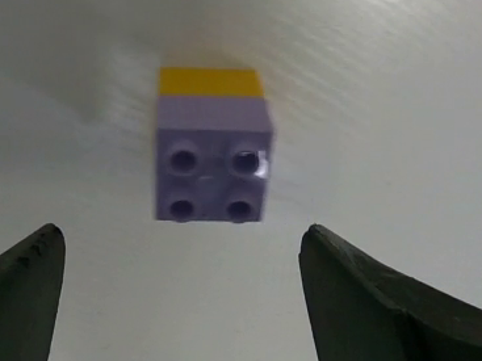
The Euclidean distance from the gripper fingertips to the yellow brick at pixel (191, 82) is 4.6 centimetres.
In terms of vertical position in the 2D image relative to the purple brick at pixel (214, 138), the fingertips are further down.
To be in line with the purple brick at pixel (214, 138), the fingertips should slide 0.9 centimetres to the right.
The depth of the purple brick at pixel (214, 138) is 13.7 centimetres.
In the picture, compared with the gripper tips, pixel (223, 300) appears lower.
